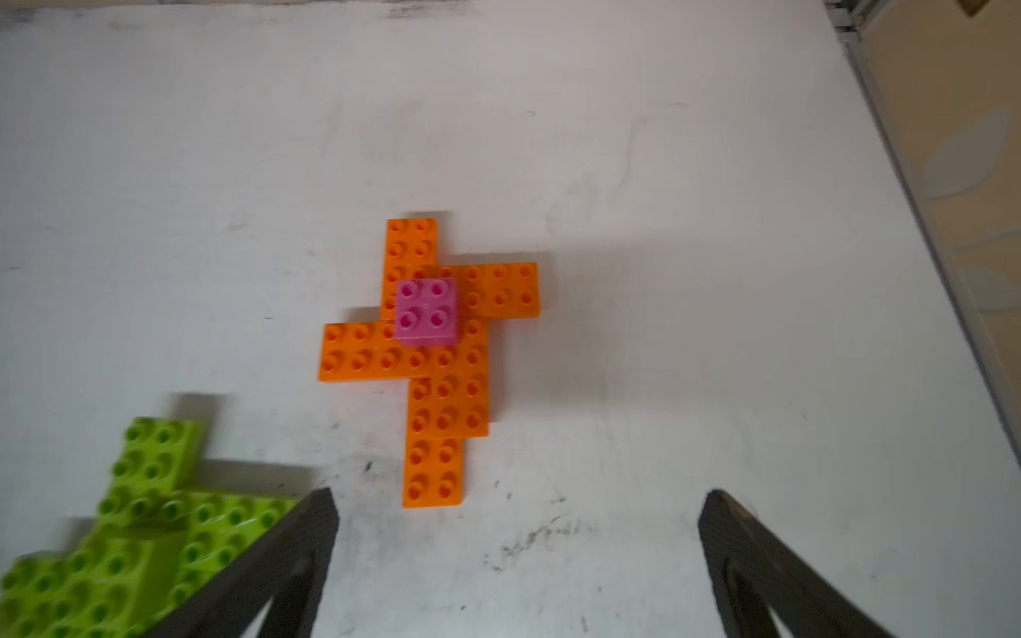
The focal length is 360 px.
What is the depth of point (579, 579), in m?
0.195
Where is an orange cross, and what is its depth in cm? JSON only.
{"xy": [442, 387], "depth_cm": 20.3}
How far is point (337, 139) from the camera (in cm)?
28.3
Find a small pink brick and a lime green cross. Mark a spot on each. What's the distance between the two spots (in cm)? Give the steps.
Small pink brick: pixel (425, 312), depth ≈ 19.6 cm
Lime green cross: pixel (139, 530), depth ≈ 17.9 cm
Difference across the image ≈ 17.3 cm
Depth difference = 19.6 − 17.9 = 1.7 cm
Total distance = √(difference across the image² + depth difference²) = √(17.3² + 1.7²) = 17.4 cm
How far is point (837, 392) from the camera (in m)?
0.232
